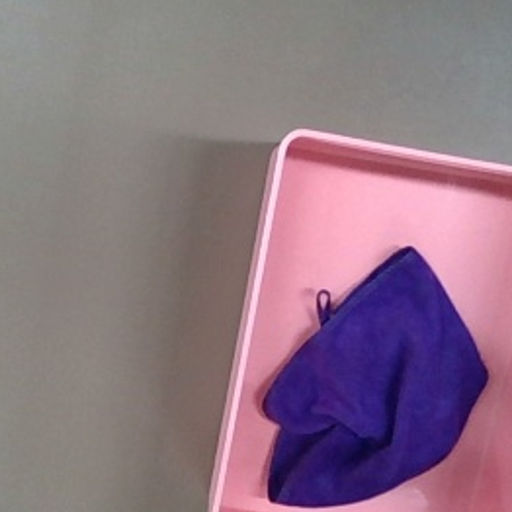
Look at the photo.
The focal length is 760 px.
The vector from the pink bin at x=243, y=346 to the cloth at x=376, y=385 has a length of 13.1 cm.
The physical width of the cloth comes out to 13.8 cm.
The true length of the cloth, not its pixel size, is 19.9 cm.
